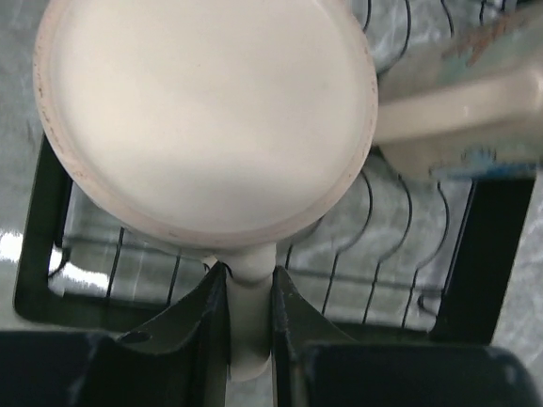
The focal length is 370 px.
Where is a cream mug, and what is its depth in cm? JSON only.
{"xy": [475, 105], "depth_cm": 16.1}
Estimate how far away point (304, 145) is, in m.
0.096
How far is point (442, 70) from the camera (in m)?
0.187
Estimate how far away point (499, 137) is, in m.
0.171
